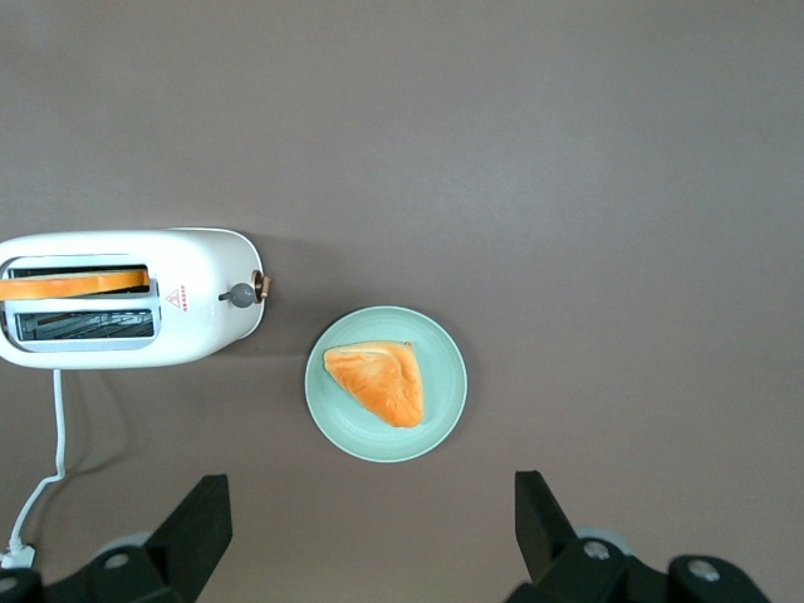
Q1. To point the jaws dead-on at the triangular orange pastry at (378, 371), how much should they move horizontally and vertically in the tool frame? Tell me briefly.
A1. Go 26 mm left and 79 mm down.

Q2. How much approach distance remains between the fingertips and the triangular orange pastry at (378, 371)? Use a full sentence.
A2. Depth-wise, along the approach, the triangular orange pastry at (378, 371) lies in front of the fingers by 404 mm.

